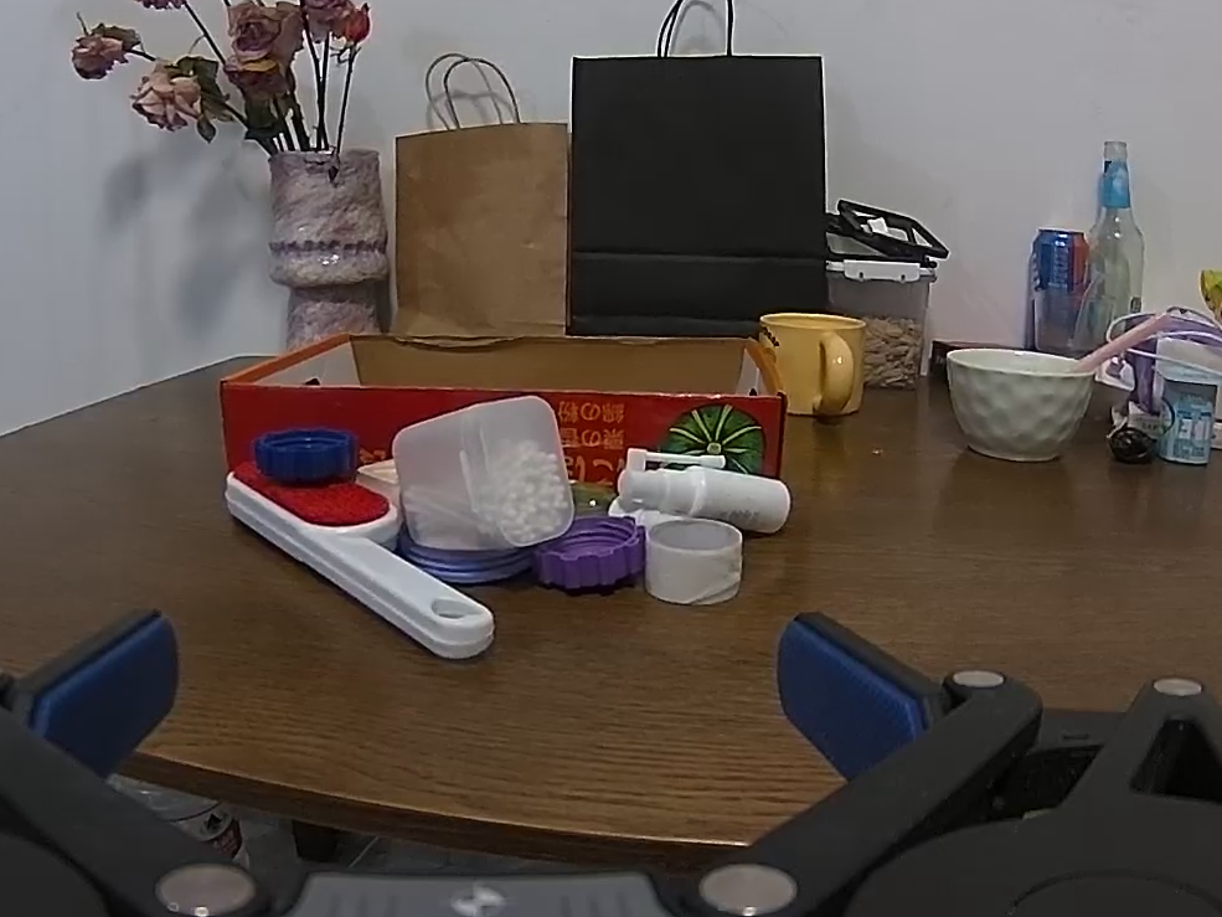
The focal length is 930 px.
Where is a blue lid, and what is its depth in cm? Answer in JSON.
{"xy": [289, 456], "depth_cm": 46.5}
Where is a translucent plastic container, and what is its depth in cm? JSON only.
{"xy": [481, 478], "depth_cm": 40.2}
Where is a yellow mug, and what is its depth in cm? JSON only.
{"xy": [820, 349], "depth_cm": 71.7}
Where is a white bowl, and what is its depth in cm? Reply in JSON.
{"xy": [1020, 405], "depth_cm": 55.9}
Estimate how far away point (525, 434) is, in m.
0.41
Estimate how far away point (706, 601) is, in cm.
38.9
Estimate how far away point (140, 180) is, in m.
1.15
